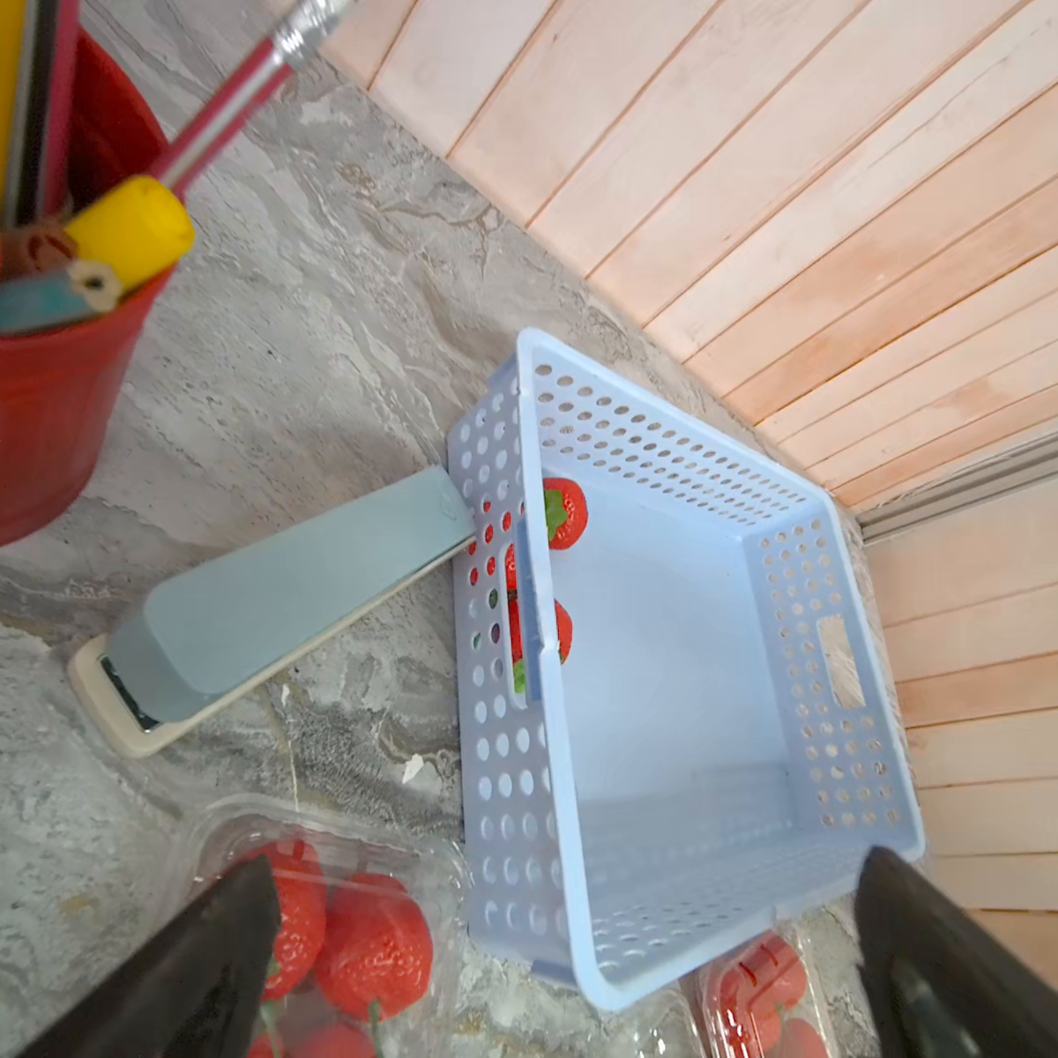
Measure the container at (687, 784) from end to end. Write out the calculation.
Actual size ≈ 25.5 cm
Endpoints: (675, 409), (699, 965)
Size in the image = √((699 - 675)² + (965 - 409)²) = 557 px
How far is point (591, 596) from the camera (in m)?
0.364
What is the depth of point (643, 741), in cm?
35.8
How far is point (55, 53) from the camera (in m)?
0.117
